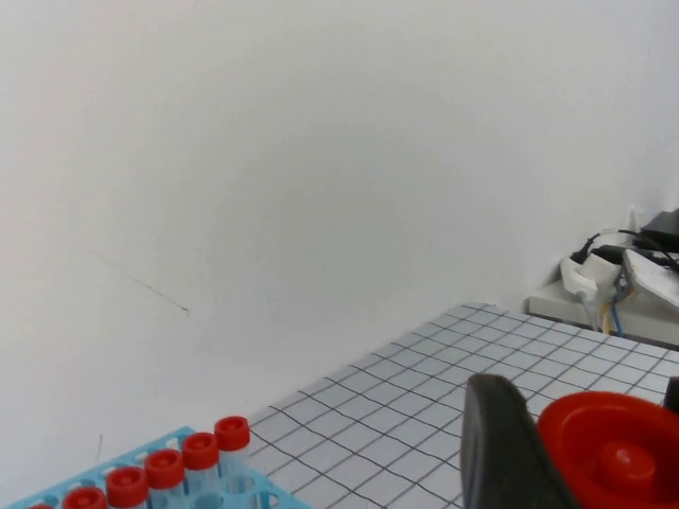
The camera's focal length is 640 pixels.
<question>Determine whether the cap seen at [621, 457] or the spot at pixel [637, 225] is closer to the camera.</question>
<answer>The cap seen at [621, 457] is closer to the camera.</answer>
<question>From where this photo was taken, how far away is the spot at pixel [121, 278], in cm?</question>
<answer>58.8 cm.</answer>
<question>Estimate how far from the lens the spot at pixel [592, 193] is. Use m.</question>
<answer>Close to 1.303 m.</answer>
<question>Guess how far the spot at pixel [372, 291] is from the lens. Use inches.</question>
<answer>About 33.7 in from the camera.</answer>
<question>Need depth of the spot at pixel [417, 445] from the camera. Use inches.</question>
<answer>26.2 in.</answer>
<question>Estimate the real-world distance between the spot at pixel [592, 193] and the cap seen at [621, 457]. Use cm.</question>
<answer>It comes to 127.1 cm.</answer>
